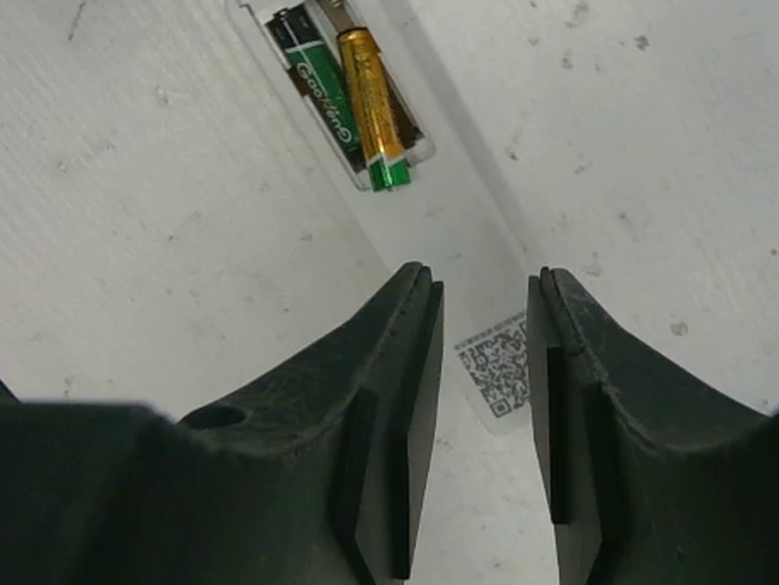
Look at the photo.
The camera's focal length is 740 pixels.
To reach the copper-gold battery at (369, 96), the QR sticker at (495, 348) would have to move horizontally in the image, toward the left.
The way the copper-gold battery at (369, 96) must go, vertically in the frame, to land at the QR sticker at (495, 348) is down.
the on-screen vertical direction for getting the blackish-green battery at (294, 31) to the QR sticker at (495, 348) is down
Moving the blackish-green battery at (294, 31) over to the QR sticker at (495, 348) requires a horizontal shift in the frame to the right.
